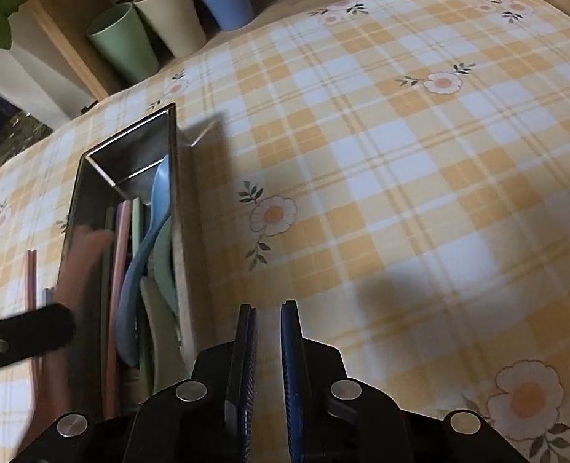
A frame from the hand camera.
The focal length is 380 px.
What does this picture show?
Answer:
A robot gripper is over a table with a checked, flowered cloth, beside an open dark box holding utensils in muted colours.
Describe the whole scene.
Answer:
A yellow and white checked cloth with printed flowers covers the table, and much of its right side is empty. On the left is an open black box with utensils in it, and some cups stand behind it at the top. Dark gripper parts reach in from the bottom, and a blurry pinkish object is at the lower left.
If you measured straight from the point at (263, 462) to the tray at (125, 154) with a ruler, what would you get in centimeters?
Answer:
25.4cm
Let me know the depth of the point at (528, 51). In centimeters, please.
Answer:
25.4cm
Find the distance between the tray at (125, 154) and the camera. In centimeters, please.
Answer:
29.4cm
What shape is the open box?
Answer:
It is a long rectangle with straight sides.
